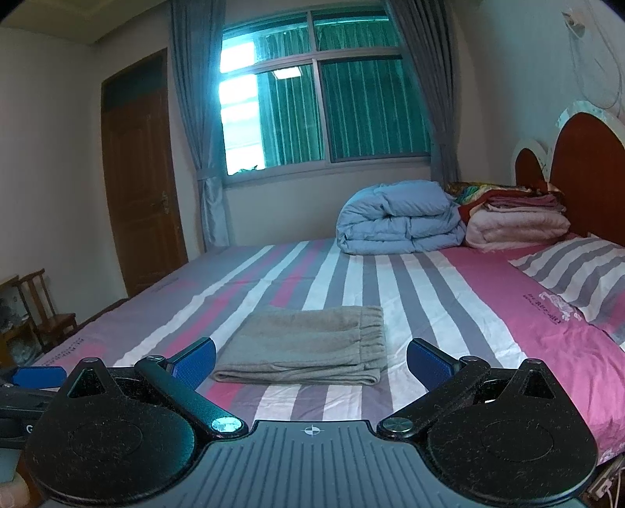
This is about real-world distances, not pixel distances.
Q: Please determine how far apart the spot at <476, 241> and the spot at <87, 293> are. Use a full sentence.
A: The distance of the spot at <476, 241> from the spot at <87, 293> is about 3.03 m.
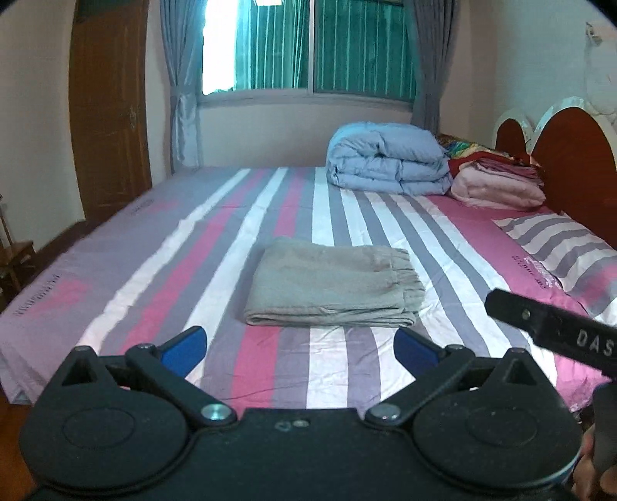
Q: Please determine how far apart the spot at <413, 116> and the spot at <261, 127> are. Use a full sentence.
A: The distance of the spot at <413, 116> from the spot at <261, 127> is about 1.12 m.
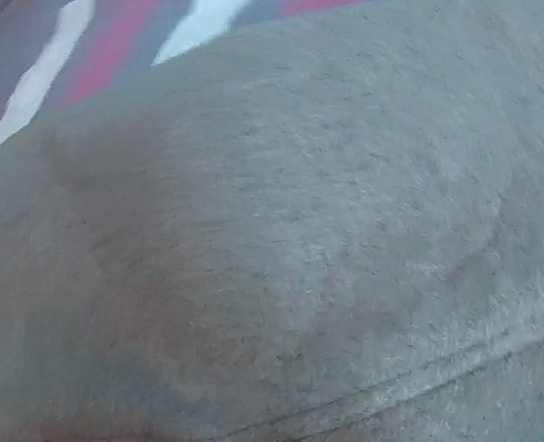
Q: Please determine how far apart the spot at <455, 250> and the spot at <234, 306> are. Use a full sentence.
A: The distance of the spot at <455, 250> from the spot at <234, 306> is about 0.06 m.
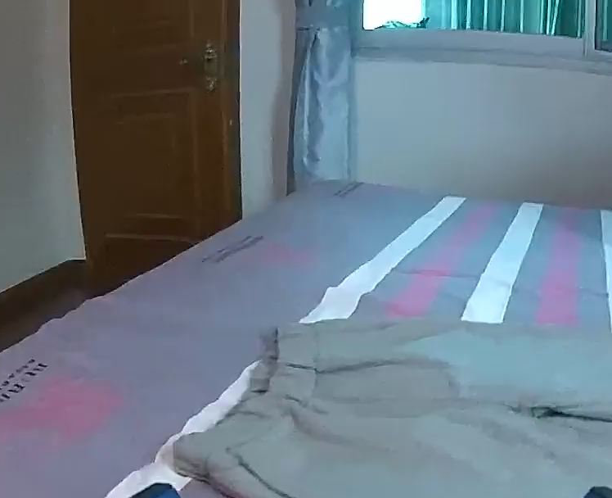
Q: Please determine how far apart the spot at <478, 270> and the spot at <153, 439> are. Use a full sentence.
A: The distance of the spot at <478, 270> from the spot at <153, 439> is about 0.65 m.
